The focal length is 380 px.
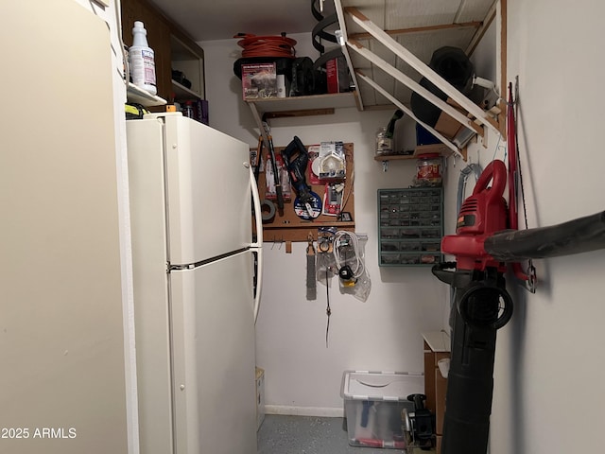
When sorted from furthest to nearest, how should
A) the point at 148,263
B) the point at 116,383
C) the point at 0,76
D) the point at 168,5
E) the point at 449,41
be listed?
the point at 168,5
the point at 449,41
the point at 148,263
the point at 116,383
the point at 0,76

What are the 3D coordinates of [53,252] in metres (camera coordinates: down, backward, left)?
(0.05, -0.77, 0.51)

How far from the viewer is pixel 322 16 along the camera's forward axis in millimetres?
2102

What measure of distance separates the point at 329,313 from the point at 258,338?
1.82 feet

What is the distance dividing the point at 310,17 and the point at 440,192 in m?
1.35

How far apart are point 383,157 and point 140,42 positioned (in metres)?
1.53

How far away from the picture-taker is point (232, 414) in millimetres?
1656

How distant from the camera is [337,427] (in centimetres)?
254

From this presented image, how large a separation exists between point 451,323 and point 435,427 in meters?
1.16

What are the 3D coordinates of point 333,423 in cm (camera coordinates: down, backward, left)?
(133, -259, -21)

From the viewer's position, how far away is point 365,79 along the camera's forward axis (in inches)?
74.6

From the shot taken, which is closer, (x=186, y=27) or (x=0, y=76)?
(x=0, y=76)

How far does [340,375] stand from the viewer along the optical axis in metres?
2.66

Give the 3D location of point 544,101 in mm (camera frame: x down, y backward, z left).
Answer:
(-296, -902, -572)

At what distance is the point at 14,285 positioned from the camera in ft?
2.25

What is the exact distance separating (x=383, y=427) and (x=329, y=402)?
0.46 metres

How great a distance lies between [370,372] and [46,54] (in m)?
2.49

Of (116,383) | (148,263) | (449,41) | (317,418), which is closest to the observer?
(116,383)

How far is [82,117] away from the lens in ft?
2.85

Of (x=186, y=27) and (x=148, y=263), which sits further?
(x=186, y=27)

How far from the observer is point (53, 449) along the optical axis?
76 centimetres

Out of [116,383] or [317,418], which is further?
[317,418]

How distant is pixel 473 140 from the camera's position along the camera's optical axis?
164cm
